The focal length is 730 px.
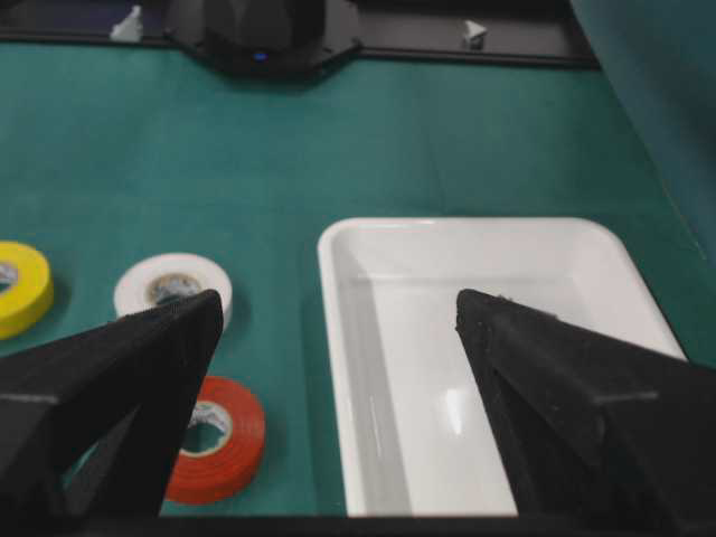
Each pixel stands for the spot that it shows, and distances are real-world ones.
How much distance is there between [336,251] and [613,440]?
419 millimetres

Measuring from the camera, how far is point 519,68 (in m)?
0.790

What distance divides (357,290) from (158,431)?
39.3 centimetres

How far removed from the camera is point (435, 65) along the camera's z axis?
77.5 centimetres

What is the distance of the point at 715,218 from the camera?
606 millimetres

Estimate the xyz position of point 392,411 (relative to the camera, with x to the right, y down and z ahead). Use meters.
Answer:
(0.023, 0.081, 0.446)

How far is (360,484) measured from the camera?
1.187 ft

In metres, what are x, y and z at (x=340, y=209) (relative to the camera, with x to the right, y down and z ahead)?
(-0.011, -0.056, 0.583)

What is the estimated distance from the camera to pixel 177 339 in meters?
0.127

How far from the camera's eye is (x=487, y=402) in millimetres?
137

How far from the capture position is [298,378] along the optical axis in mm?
458

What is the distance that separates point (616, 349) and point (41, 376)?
0.080 m

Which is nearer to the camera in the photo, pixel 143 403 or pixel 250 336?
pixel 143 403

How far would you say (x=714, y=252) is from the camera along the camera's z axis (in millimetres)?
597

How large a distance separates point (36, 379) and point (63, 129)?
58.9 centimetres

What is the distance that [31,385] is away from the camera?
0.093m

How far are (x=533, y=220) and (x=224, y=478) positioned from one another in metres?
0.287

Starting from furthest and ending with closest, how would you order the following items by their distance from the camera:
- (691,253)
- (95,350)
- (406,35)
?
(406,35) → (691,253) → (95,350)

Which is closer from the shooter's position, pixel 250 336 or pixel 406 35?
pixel 250 336

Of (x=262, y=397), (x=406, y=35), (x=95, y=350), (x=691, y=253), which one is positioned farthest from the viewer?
(x=406, y=35)

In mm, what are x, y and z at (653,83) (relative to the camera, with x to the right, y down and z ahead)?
(291, -191, 705)

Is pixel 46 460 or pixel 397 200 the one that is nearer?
pixel 46 460

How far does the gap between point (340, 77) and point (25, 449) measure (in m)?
0.695
